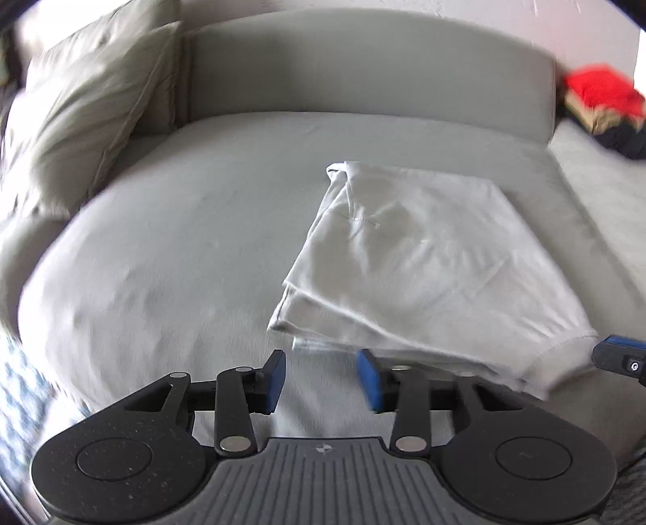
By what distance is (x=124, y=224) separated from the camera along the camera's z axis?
30.8 centimetres

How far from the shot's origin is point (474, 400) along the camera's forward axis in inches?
2.86

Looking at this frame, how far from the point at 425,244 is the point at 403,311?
0.08m

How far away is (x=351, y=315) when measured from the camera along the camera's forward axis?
0.19 meters

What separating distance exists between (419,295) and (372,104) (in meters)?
0.48

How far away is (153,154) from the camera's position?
17.72 inches

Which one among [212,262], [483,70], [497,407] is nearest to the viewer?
[497,407]

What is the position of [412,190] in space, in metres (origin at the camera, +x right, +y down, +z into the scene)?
(0.093, -0.100, 0.310)

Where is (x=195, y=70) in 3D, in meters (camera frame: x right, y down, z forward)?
(-0.321, -0.514, 0.540)

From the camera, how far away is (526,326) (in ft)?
0.62

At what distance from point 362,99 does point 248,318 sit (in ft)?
1.71

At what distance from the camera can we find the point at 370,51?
476 millimetres

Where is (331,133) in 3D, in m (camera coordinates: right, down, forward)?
(0.007, -0.240, 0.443)

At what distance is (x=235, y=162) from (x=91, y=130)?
1.030ft

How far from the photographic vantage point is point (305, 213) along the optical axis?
29.6 centimetres

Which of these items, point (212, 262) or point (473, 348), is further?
point (212, 262)

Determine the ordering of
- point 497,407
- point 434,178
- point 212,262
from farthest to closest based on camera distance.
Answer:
point 434,178
point 212,262
point 497,407

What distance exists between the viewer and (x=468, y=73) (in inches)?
17.90

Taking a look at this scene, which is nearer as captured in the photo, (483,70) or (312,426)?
(312,426)

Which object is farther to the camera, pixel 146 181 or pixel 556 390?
pixel 146 181

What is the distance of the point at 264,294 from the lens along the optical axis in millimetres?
229

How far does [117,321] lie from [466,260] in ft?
1.02

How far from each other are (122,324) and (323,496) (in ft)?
0.81
